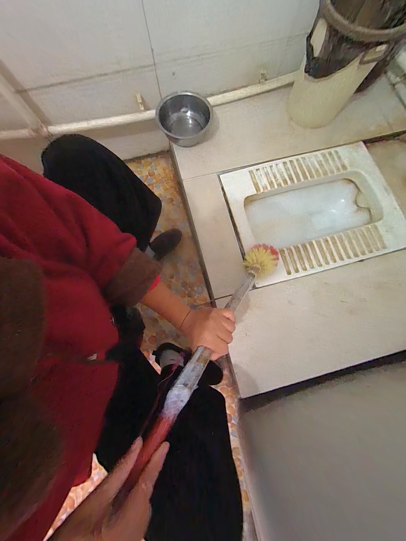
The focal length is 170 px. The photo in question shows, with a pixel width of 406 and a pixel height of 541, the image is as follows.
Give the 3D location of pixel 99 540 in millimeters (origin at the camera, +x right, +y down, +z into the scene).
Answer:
(-94, 246, 158)

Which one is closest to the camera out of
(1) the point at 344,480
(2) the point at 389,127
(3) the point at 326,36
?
(1) the point at 344,480

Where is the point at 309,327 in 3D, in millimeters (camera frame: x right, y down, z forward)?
(307, 165, 499)

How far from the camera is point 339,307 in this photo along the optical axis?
1.678ft

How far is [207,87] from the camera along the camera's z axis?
25.63 inches

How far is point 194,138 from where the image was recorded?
0.608m

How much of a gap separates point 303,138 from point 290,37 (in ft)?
0.948

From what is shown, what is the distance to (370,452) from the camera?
1.170 ft

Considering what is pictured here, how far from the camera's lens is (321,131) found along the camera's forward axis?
24.93 inches

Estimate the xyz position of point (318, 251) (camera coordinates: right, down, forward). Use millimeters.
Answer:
(361, -61, 544)

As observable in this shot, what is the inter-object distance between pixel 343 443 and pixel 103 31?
1.147m

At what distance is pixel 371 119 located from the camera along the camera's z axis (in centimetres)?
63.6

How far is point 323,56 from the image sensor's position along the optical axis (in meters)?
0.473

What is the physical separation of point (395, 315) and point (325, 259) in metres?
0.253

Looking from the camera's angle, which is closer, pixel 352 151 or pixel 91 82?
pixel 91 82

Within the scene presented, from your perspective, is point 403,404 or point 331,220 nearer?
point 403,404

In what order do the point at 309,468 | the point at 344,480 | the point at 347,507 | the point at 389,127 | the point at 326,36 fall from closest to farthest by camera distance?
the point at 347,507 → the point at 344,480 → the point at 309,468 → the point at 326,36 → the point at 389,127

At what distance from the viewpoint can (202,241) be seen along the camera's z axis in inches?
22.50

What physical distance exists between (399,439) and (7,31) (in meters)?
1.284

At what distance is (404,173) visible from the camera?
2.163 feet

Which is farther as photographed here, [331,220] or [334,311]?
[331,220]

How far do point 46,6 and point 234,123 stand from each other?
0.537 meters

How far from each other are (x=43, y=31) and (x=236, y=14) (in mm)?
513
